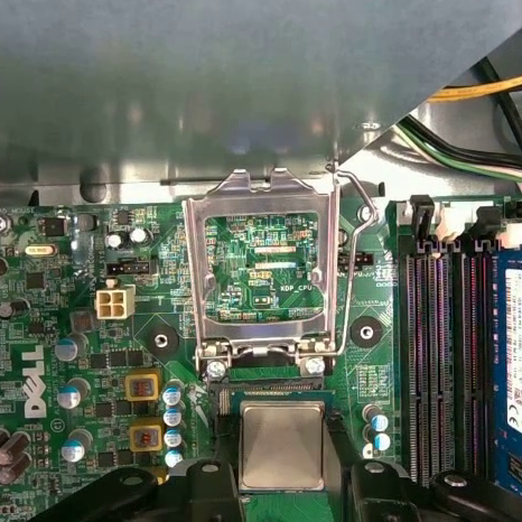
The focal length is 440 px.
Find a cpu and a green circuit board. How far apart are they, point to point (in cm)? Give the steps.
Cpu: pixel (283, 444), depth ≈ 15.5 cm
Green circuit board: pixel (67, 320), depth ≈ 16.0 cm
Offset in the image plane ≈ 8.9 cm
Depth offset = 16.0 - 15.5 = 0.5 cm
Straight-line distance = sqrt(offset in the image plane^2 + depth offset^2) = sqrt(8.9^2 + 0.5^2) = 8.9 cm
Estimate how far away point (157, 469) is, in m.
0.159
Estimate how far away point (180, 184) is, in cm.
16.7
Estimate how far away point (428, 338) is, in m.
0.162
